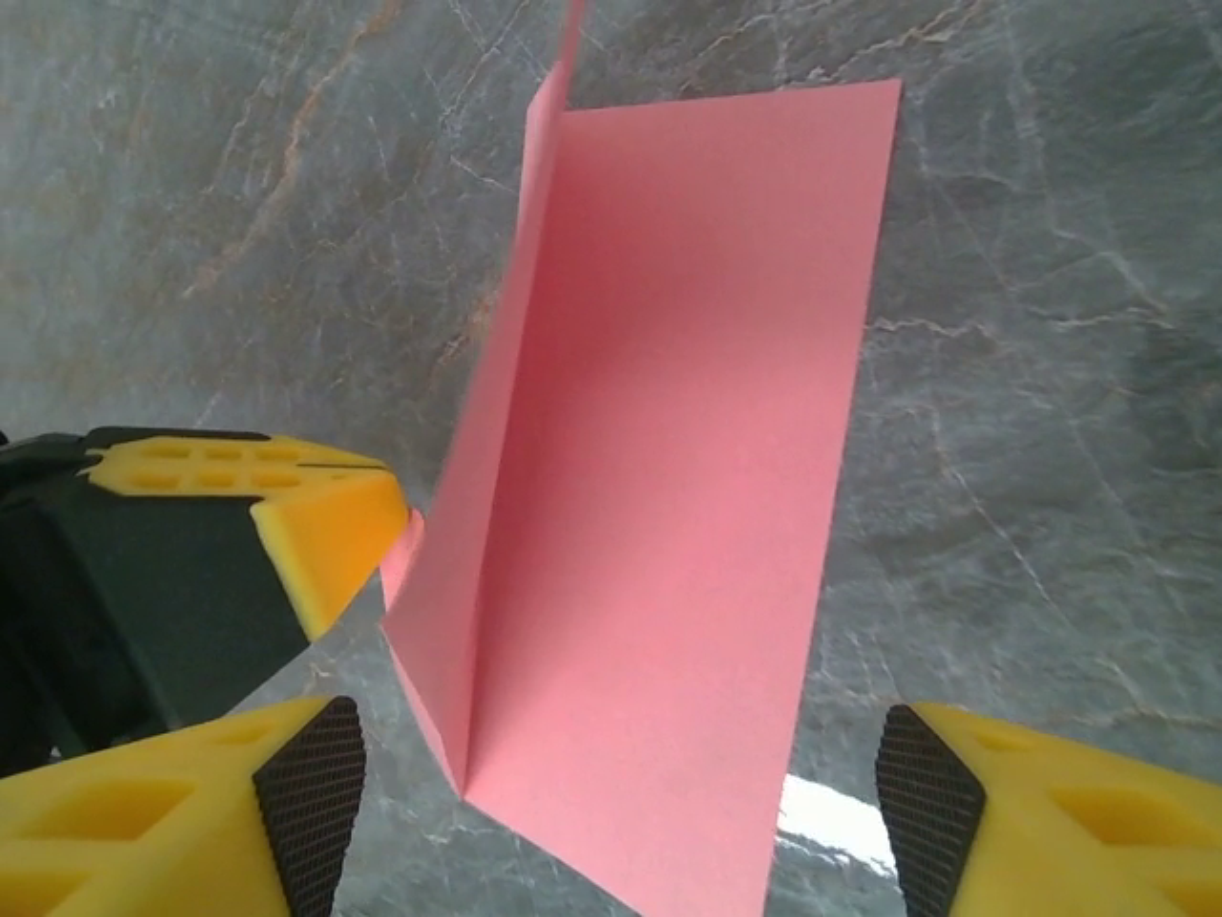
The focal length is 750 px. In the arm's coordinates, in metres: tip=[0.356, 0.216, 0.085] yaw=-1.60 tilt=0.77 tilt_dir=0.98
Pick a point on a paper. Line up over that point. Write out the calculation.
Paper: pixel (600, 621)
Going straight down, the gripper lands at: (840, 614)
Offset right in the picture ≈ -0.061 m
Offset up in the picture ≈ -0.013 m
Picture right, in the arm's axes = (cos(yaw), sin(yaw)) = (cos(-1.60), sin(-1.60)) = (-0.029, -1.000)
Picture up, in the arm's axes = (-sin(yaw), cos(yaw)) = (1.000, -0.029)
Move = offset right × picture right + offset up × picture up = -0.061 × (-0.029, -1.000) + (-0.013) × (1.000, -0.029) = (-0.011, 0.061) m
Target = tip + move = (0.356, 0.216) + (-0.011, 0.061) = (0.345, 0.277) m
Distance to move = √((-0.011)² + 0.061²) = 0.062 m
Already lined up (within 0.02 m)? 0.062 ≥ 0.02, so no
